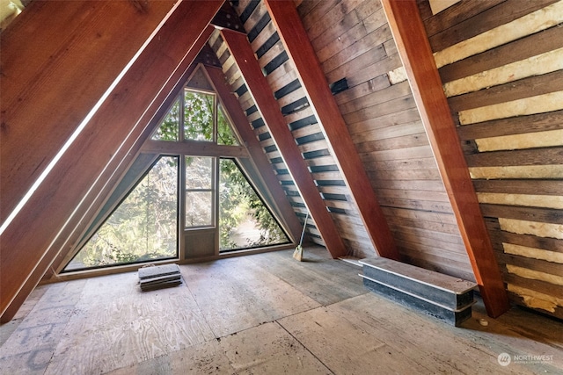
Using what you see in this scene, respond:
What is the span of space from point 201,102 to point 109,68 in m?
3.74

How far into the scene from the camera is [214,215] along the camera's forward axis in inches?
166

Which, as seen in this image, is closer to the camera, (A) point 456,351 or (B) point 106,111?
(B) point 106,111

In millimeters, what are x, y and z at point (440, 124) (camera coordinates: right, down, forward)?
(1167, -465, 1850)

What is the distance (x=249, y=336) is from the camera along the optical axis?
2053 millimetres

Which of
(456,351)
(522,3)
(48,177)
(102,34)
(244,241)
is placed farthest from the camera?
(244,241)

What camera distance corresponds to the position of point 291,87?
9.44 feet

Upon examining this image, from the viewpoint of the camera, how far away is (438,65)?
1.79m

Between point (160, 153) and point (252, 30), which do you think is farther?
point (160, 153)

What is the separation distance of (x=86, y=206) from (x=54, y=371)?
1729mm

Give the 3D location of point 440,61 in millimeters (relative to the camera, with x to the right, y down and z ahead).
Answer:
(1113, -882, 1764)

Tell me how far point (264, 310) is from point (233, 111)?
299 cm

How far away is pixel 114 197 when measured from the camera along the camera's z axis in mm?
3543

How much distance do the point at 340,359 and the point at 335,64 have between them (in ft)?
7.99

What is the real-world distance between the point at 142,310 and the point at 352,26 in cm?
322

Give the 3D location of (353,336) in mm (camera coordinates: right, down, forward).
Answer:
(578, 1205, 2027)

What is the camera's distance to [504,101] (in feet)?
5.33

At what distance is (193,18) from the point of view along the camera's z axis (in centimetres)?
138

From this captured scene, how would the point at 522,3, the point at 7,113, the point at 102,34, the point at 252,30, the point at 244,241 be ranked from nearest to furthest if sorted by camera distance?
the point at 7,113, the point at 102,34, the point at 522,3, the point at 252,30, the point at 244,241

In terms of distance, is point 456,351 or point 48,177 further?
point 456,351

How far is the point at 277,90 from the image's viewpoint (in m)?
3.08

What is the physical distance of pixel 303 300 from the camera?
105 inches

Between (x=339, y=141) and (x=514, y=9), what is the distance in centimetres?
155
